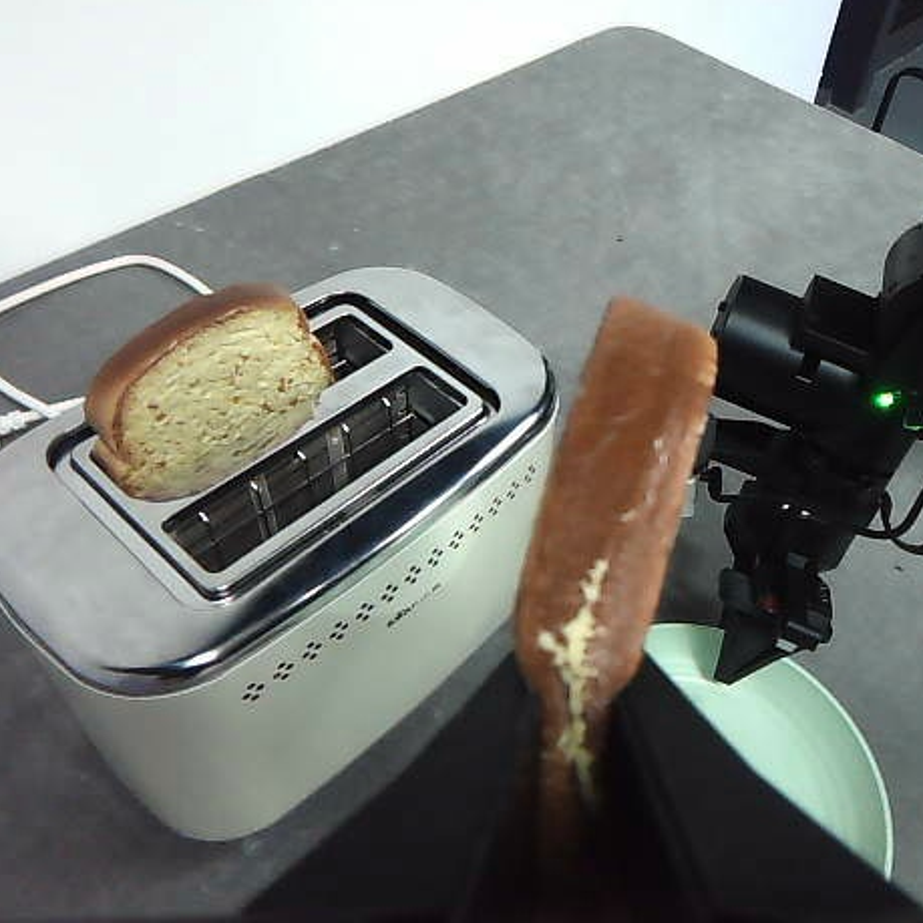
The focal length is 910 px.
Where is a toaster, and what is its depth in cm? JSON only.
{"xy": [260, 622], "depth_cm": 34.8}
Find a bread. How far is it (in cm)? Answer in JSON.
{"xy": [612, 523], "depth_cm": 9.6}
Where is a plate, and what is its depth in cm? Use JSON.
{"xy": [815, 734], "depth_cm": 52.5}
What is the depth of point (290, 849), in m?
0.464
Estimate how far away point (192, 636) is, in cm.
33.9
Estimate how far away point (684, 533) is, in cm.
62.9
